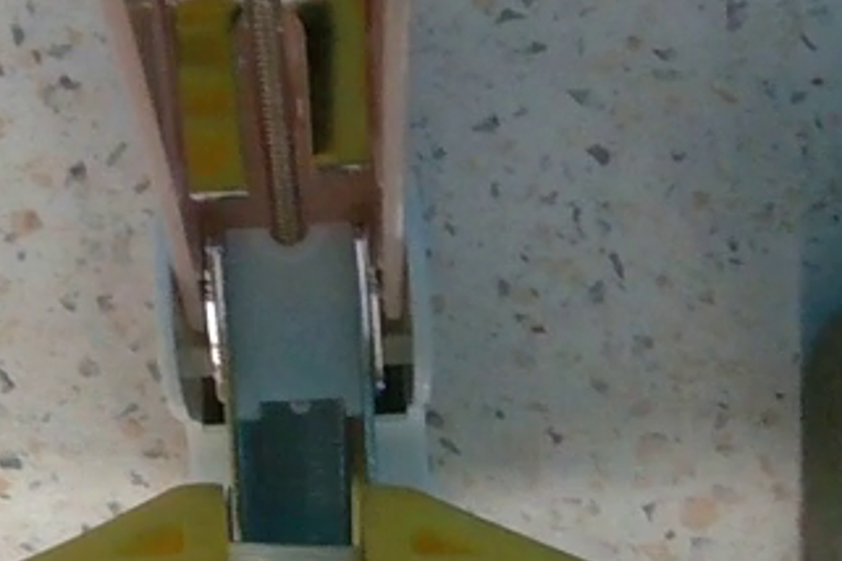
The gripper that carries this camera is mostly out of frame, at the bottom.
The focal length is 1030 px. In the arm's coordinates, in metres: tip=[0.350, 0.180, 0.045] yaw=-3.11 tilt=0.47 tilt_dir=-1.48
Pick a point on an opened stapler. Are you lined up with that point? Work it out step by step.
Opened stapler: pixel (250, 27)
Going straight down, the gripper lands at: (301, 525)
Gap right in the picture ≈ -0.003 m
Gap up in the picture ≈ 0.045 m
Picture right, in the arm's axes = (cos(yaw), sin(yaw)) = (cos(-3.11), sin(-3.11)) = (-1.000, -0.032)
Picture up, in the arm's axes = (-sin(yaw), cos(yaw)) = (0.032, -1.000)
Move = gap right * picture right + gap up * picture up = -0.003 * (-1.000, -0.032) + 0.045 * (0.032, -1.000) = (0.004, -0.045) m
Goal = tip + move = (0.350, 0.180) + (0.004, -0.045) = (0.354, 0.135) m
Length of the move = sqrt(0.004^2 + (-0.045)^2) = 0.045 m
Lined up (within 0.02 m)? 0.045 >= 0.02, so no
